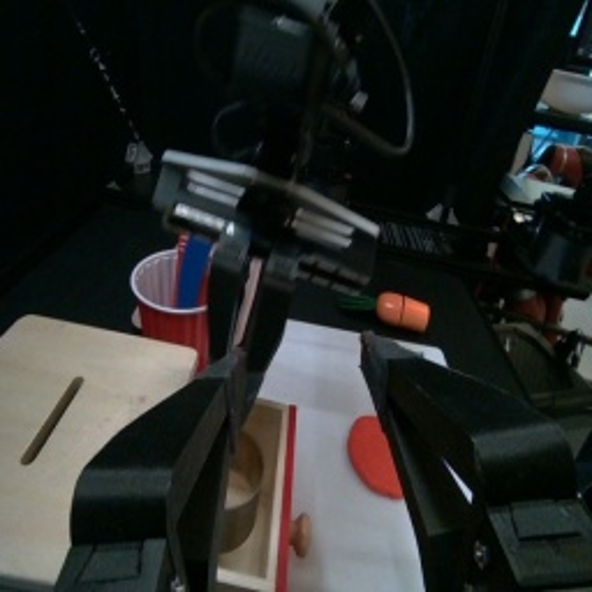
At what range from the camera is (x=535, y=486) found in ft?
0.219

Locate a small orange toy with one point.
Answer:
(398,306)
